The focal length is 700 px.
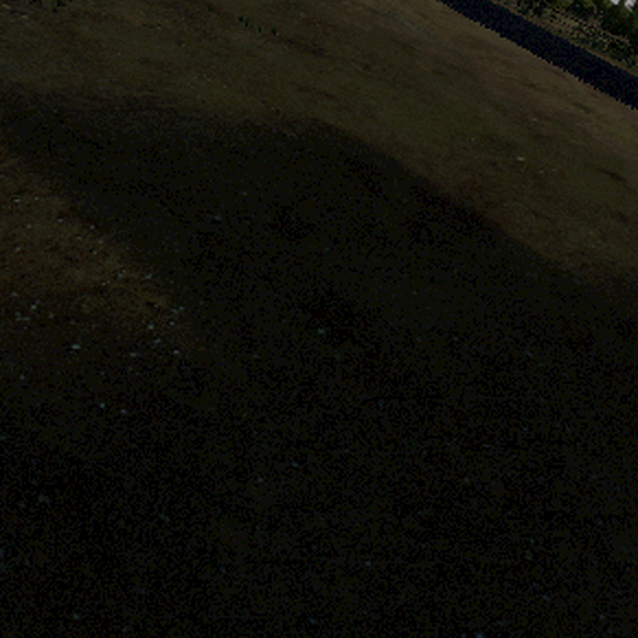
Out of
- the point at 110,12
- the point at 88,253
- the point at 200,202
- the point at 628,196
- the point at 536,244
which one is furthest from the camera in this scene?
the point at 628,196

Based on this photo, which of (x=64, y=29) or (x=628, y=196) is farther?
(x=628, y=196)

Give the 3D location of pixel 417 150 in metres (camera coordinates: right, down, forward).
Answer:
(1.66, -2.78, 11.60)

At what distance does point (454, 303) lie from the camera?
24.4 feet

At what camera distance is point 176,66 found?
11294 millimetres

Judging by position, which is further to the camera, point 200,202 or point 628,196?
point 628,196

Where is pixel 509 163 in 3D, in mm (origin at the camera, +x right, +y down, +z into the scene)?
(3526, -2840, 12781)

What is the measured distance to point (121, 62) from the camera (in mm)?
10595

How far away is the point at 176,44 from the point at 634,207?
8.79m

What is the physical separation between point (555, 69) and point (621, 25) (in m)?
29.9

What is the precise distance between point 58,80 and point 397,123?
5.82 meters

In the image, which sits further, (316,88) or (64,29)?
(316,88)

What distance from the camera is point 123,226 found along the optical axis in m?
6.50

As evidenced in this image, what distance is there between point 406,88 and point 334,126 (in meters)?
4.28

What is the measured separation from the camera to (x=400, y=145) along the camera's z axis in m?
11.6

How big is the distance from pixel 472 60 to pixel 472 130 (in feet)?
23.9

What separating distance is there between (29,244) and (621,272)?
306 inches

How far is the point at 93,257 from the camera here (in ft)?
19.5

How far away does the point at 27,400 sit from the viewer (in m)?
4.45

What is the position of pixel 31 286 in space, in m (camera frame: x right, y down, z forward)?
(-2.16, -0.24, 5.45)

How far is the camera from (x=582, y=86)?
2233 cm

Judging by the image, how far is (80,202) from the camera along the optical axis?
6644 millimetres

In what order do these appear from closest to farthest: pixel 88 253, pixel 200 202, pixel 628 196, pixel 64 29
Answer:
pixel 88 253 → pixel 200 202 → pixel 64 29 → pixel 628 196
